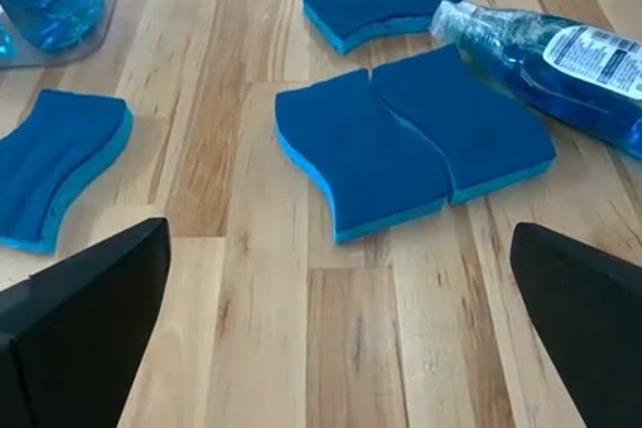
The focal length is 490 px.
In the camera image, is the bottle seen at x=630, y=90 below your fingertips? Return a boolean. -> False.
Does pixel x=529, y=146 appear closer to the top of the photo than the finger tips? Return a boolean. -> True.
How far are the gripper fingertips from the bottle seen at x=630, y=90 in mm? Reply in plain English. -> 228 mm in a straight line.
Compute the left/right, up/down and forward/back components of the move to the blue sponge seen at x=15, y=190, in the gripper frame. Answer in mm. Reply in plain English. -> It's 175 mm left, 52 mm down and 153 mm forward.
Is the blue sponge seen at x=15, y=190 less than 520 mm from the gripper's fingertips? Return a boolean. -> True
